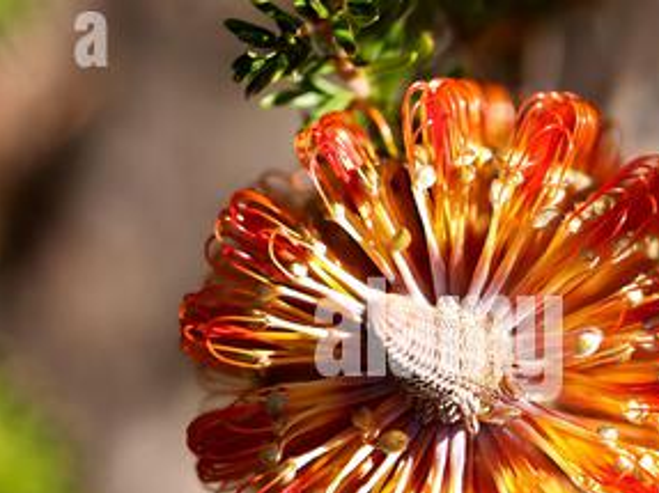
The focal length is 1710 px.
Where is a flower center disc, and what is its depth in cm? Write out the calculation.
Position in the image: (444, 356)
Endpoints: (377, 299), (499, 404)
Size in pixels = √((499 − 377)² + (404 − 299)²) = 161 px
Actual size ≈ 1.8 cm
Distance from the camera = focal length × actual size ÷ size in pixels = 1710 × 1.8 ÷ 161 = 19.1 cm
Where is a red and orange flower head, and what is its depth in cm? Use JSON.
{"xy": [462, 379], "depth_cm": 19.1}
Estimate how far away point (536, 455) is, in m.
0.204
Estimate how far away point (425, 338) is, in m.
0.188
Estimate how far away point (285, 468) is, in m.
0.200
